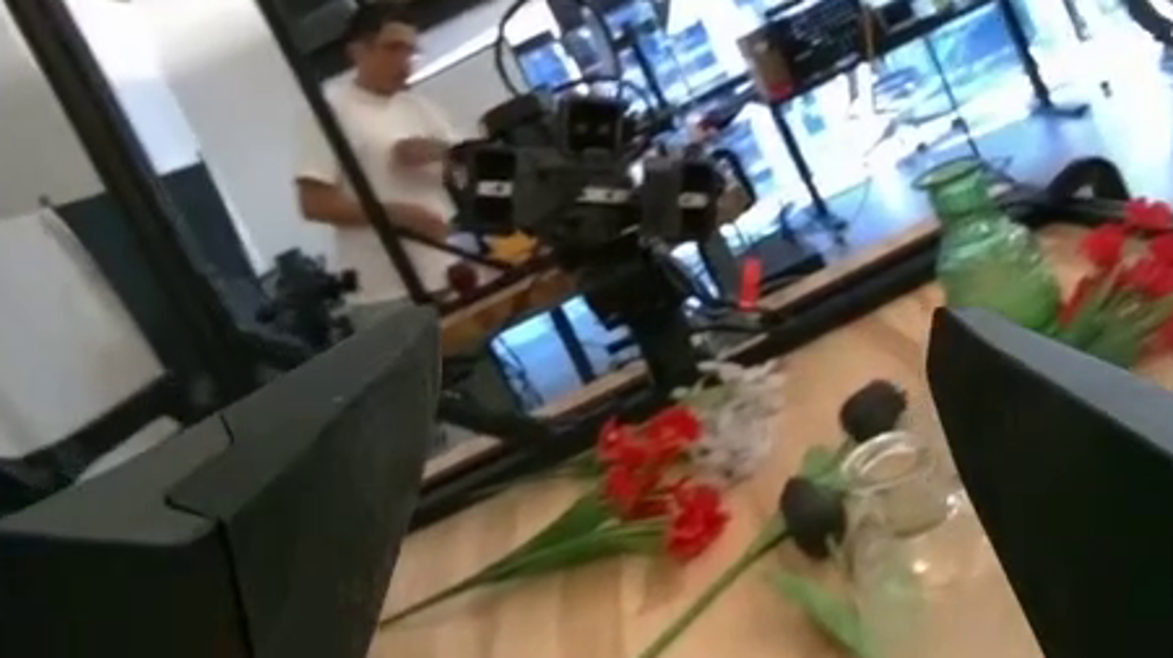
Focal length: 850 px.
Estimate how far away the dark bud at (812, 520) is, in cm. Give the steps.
True size ≈ 3.9 cm
Edge pixels: (812, 482), (812, 557)
Size in the image = 557 - 482 = 75 px
Depth = focal length × true size / size in the image = 850 × 3.9 / 75 = 44.2 cm
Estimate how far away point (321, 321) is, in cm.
208.8
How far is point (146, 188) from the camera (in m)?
0.723
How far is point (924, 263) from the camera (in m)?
0.772
